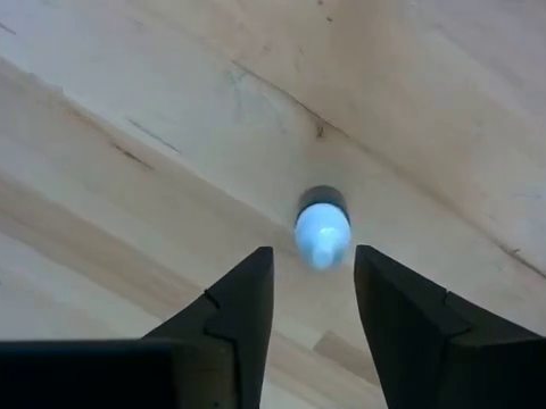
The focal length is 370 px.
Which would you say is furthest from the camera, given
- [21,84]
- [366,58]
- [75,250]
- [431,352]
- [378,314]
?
[75,250]

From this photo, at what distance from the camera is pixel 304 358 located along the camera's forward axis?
17.2 centimetres

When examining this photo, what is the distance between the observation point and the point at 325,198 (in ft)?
0.484

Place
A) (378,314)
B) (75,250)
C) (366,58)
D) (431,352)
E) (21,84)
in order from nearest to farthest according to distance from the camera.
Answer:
(431,352)
(378,314)
(366,58)
(21,84)
(75,250)

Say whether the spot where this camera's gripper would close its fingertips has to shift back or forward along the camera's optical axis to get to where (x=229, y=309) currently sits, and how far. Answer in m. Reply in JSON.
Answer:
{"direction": "back", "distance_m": 0.041}

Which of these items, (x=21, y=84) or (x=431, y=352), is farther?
(x=21, y=84)

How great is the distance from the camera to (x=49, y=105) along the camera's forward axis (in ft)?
0.498

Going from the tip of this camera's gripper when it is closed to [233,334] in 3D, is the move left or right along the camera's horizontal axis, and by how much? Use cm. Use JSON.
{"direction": "left", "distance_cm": 2.1}

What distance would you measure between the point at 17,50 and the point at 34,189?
0.186 feet

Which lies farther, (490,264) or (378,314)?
(490,264)

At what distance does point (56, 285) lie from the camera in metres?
0.178

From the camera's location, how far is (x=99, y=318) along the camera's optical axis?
181mm

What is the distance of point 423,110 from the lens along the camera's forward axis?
5.23 inches

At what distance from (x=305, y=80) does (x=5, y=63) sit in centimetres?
12.0

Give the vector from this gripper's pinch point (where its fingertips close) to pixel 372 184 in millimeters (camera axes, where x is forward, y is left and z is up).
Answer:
(35, -25, 26)

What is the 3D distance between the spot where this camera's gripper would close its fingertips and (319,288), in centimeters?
5.5

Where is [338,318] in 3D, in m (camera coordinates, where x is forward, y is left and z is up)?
(0.164, -0.029, -0.051)

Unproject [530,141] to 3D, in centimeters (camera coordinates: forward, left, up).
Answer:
(13.1, -9.4, 2.3)

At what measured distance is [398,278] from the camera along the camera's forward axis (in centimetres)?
8.2

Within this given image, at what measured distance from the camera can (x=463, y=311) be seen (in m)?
0.066

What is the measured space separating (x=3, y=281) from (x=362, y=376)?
0.178 m

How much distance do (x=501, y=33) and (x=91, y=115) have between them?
6.11 inches

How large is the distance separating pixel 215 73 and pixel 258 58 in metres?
0.017

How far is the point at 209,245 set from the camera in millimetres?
161

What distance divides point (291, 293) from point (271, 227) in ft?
0.105

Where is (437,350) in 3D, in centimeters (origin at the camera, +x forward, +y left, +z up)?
(6.2, -2.8, -2.5)

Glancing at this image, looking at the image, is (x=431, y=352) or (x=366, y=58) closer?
(x=431, y=352)
